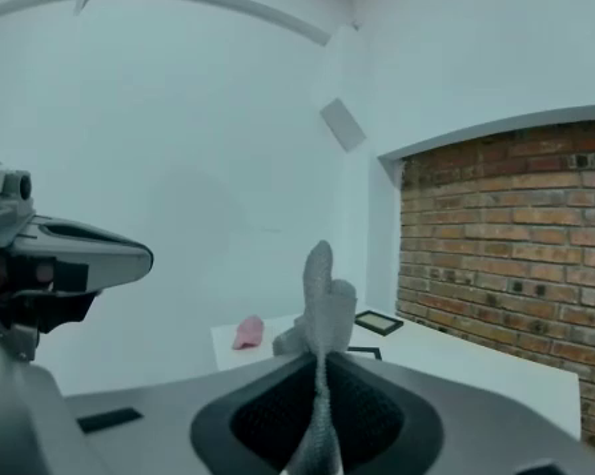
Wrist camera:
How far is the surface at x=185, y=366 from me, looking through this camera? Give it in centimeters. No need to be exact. Around 61 centimeters.
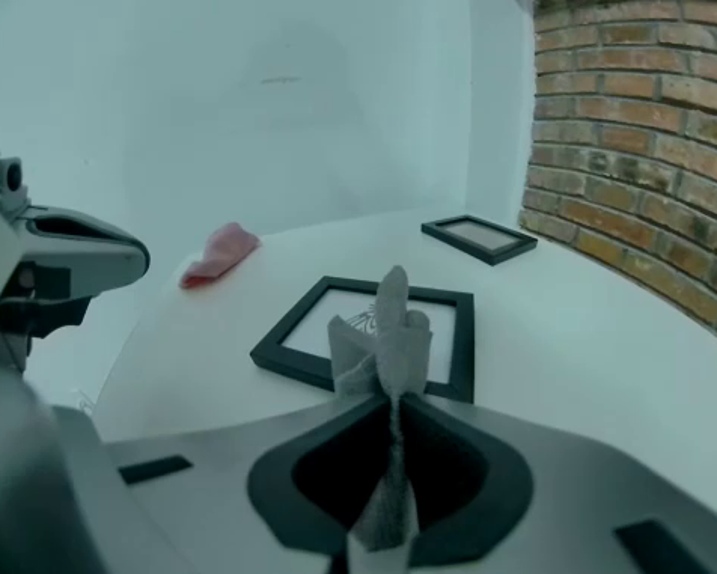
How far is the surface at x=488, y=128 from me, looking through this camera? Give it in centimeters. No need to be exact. Around 40 centimeters.
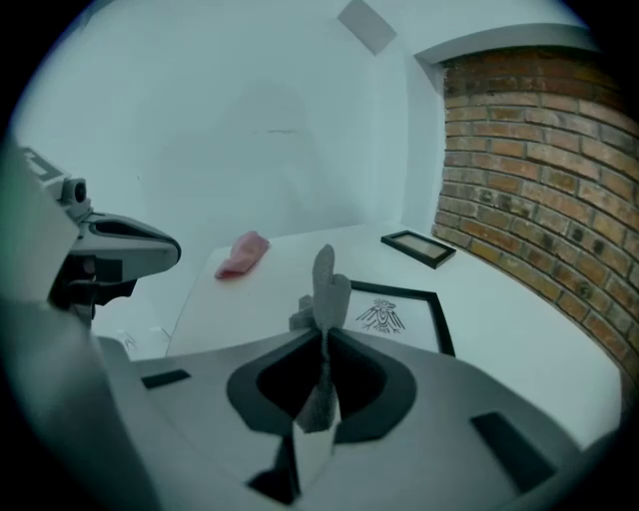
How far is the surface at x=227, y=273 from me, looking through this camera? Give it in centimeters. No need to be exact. Around 25 centimeters.
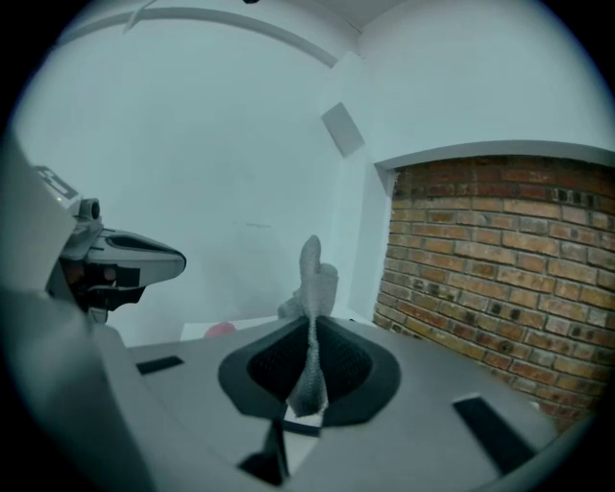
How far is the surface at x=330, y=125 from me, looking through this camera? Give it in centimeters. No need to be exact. Around 58 centimeters.
